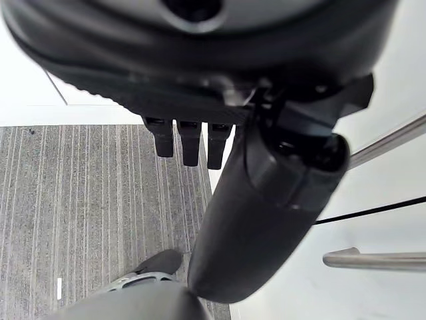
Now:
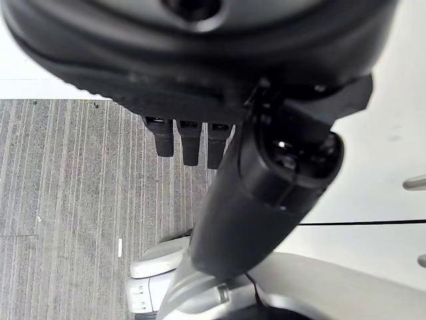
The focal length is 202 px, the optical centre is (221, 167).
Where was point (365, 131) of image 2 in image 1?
hidden
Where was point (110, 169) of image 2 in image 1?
[46, 199]
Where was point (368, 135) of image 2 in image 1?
hidden
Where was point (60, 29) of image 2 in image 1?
on the gripper
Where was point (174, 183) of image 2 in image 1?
[123, 208]
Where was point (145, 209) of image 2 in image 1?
[89, 241]
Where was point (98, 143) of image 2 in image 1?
[33, 172]
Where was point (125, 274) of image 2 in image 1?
[66, 318]
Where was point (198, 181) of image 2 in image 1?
[149, 203]
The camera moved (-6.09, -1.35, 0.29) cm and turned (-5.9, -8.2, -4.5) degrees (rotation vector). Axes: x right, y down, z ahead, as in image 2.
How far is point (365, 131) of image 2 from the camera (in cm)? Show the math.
In image 1: hidden, so can't triangulate
Estimated depth ~ 22.4 cm
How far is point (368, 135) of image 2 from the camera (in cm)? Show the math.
In image 1: hidden, so can't triangulate
Estimated depth ~ 22.0 cm
